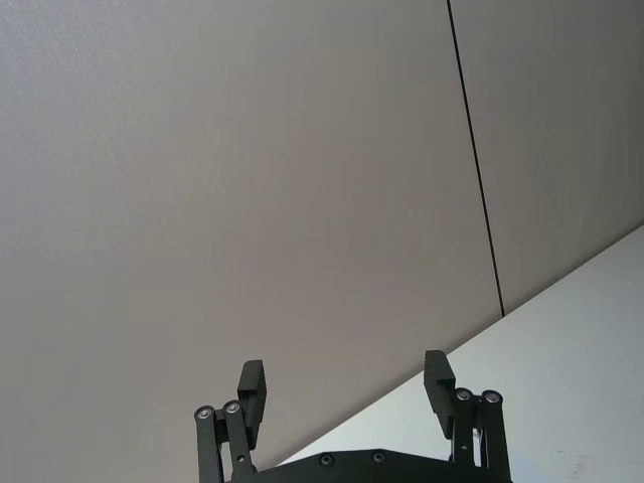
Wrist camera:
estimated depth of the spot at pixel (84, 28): 28.6cm
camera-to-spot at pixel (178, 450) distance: 36.9cm
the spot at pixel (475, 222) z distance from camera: 51.2cm
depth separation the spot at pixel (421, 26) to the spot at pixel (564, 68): 12.4cm
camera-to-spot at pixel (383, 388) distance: 48.0cm
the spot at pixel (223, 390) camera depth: 38.2cm
